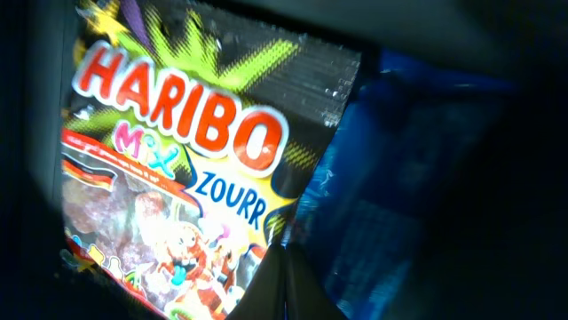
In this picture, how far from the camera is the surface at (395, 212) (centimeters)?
9.3 cm
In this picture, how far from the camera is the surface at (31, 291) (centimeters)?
16.8 cm
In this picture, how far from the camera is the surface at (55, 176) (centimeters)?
14.9 cm
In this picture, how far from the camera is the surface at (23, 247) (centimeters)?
16.9 cm
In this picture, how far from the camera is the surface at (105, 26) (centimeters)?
12.1 cm
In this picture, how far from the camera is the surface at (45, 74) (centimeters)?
13.7 cm
